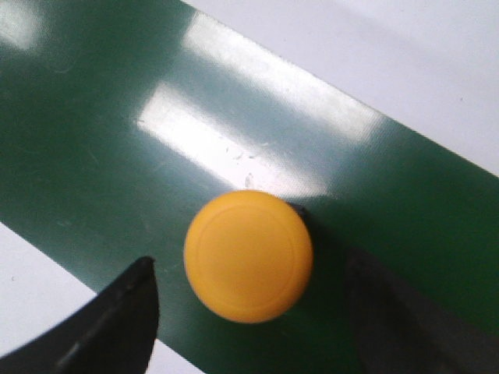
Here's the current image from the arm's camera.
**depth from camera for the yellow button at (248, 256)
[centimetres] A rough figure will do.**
Around 11 cm.

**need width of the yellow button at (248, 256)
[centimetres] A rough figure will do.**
About 4 cm.

